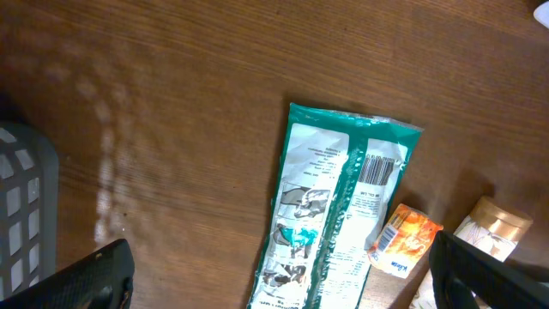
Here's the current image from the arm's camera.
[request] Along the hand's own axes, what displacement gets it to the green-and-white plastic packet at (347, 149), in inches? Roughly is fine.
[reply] Right by 3 in, down by 2 in, forward by 7 in.
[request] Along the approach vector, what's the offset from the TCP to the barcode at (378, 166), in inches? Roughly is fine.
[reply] 7 in.
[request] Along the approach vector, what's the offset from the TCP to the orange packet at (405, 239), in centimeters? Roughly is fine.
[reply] 16 cm.
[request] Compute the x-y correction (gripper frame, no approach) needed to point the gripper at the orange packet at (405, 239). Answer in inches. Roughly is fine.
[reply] Right by 5 in, down by 5 in.
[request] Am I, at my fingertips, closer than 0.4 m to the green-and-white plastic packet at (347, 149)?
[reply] Yes.
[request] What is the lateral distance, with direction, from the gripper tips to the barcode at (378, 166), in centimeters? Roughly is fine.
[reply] Right by 11 cm.
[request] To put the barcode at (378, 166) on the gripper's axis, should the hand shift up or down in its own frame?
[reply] Down.
